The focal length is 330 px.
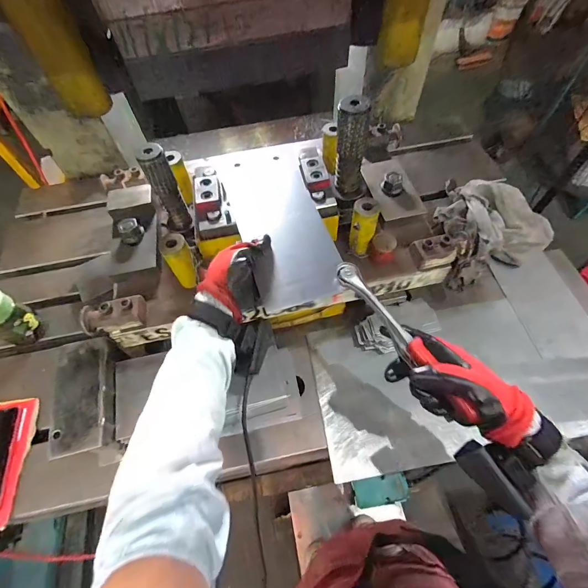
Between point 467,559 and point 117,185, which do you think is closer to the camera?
point 467,559

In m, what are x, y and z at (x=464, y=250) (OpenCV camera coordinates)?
(0.283, -0.073, 0.549)

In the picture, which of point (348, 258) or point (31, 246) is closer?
point (348, 258)

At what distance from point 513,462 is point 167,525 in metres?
0.31

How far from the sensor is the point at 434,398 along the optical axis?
35.0 cm

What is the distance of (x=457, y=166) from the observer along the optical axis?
3.585 feet

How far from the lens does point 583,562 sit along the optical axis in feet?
0.96

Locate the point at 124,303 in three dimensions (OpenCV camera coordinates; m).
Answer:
(-0.258, 0.015, 0.505)

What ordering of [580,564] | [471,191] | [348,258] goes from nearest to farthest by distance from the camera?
[580,564] < [348,258] < [471,191]

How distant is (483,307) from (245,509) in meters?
1.01

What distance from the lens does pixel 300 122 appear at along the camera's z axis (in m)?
1.39

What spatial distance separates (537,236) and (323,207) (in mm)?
498

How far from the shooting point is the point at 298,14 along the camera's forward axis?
309 mm

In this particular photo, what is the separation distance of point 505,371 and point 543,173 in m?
2.31

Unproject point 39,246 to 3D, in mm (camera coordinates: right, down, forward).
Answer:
(-655, -122, 852)

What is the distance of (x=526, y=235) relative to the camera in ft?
2.31

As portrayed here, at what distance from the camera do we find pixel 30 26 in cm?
24.4

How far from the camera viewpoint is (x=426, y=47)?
876 mm

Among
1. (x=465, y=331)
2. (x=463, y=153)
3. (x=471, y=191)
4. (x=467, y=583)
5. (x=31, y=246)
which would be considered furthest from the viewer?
(x=463, y=153)

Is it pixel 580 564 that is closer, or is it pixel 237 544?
pixel 580 564

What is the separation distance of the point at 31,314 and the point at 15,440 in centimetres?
22.9

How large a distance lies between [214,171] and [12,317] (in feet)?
1.52

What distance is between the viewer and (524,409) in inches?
12.56
